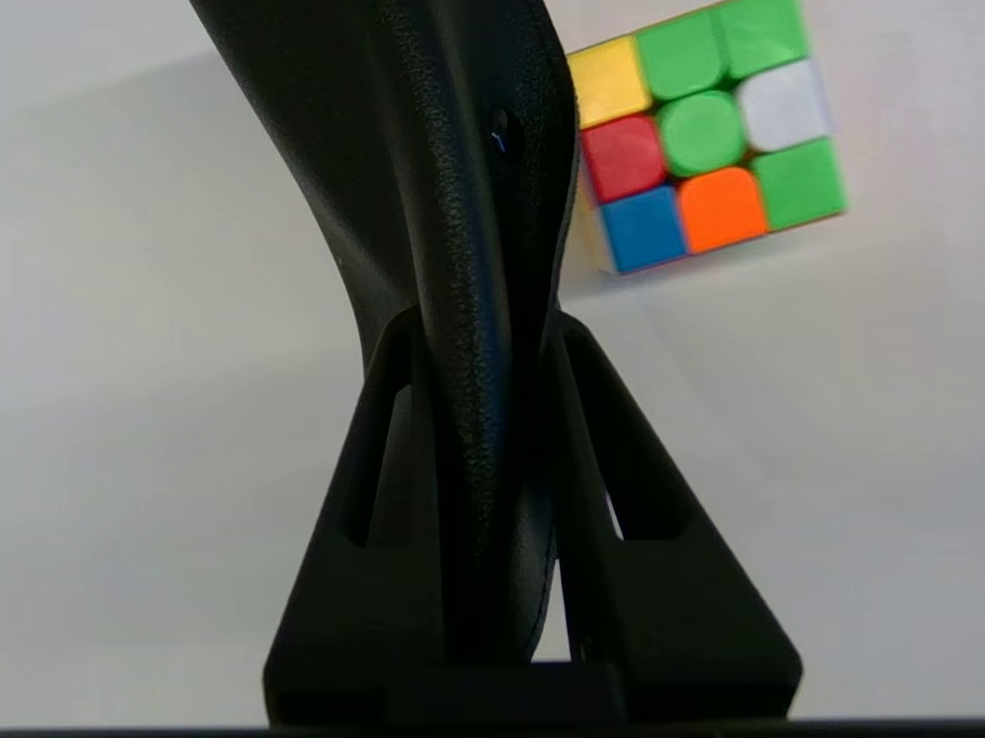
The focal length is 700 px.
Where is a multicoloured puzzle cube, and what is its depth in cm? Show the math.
Position in the image: (711, 172)
Opposite edges: (662, 21), (725, 245)
Size in pixels = sqrt((725 - 662)^2 + (245 - 21)^2) = 233 px
Real size: about 5.4 cm
Depth = focal length * real size / size in pixels = 700 * 5.4 / 233 = 16.2 cm
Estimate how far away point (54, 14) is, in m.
0.245
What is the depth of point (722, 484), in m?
0.227
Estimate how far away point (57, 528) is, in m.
0.274
